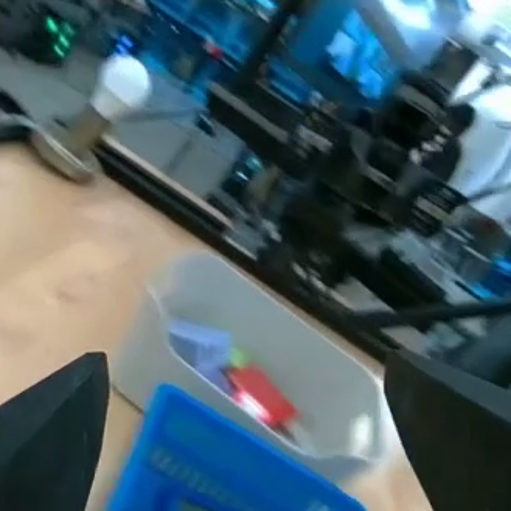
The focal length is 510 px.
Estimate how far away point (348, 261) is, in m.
0.957
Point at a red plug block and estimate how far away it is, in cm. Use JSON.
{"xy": [258, 396], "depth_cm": 39.8}
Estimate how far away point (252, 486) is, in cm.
30.8
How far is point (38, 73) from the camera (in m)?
4.153
